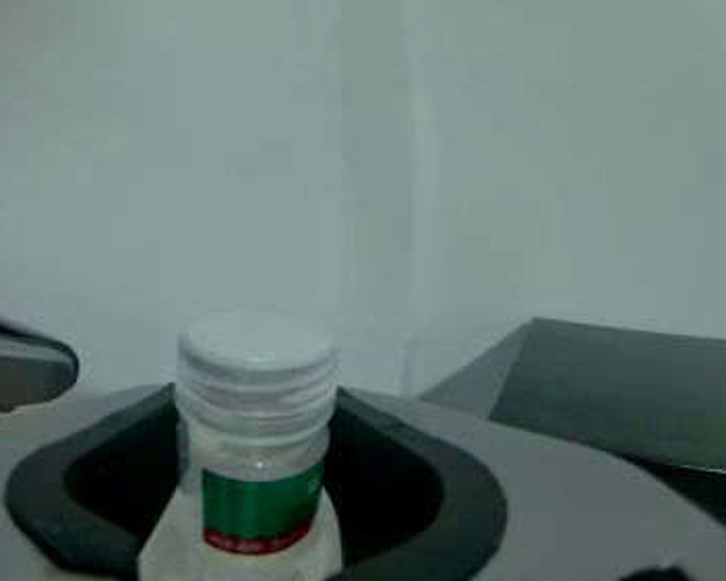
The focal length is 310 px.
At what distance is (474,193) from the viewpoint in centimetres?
50.1

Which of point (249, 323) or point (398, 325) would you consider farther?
point (398, 325)

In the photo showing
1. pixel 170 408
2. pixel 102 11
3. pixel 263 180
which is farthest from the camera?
pixel 263 180

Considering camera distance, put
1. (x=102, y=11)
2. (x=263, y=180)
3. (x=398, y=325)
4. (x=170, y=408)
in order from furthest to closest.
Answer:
(x=398, y=325) > (x=263, y=180) > (x=102, y=11) > (x=170, y=408)

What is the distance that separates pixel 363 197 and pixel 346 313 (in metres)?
0.210

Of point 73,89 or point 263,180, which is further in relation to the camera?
point 263,180

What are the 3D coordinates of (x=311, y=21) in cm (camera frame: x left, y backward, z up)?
(6.1, -45.3, 49.5)

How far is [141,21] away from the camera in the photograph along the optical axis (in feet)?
0.741

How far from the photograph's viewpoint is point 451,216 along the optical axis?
1.722 ft

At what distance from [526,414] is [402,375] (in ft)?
1.185

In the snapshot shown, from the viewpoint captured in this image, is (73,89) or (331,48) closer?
(73,89)

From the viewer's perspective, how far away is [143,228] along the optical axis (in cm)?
29.5

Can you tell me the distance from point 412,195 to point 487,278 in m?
0.176

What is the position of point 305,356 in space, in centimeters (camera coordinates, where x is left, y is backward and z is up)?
(1.5, -8.5, -1.8)

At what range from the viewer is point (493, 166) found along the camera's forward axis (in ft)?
1.573

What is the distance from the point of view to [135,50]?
0.232 m

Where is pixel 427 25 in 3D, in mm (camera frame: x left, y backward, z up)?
(-151, -468, 463)

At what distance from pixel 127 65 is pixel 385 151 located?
1.362 ft

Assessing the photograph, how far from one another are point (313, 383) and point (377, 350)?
48.2 cm

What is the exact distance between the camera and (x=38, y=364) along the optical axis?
8.6 centimetres

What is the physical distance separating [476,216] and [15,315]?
24.86 inches

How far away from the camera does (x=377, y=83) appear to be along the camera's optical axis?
0.498 metres

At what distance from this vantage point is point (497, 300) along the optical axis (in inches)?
20.17
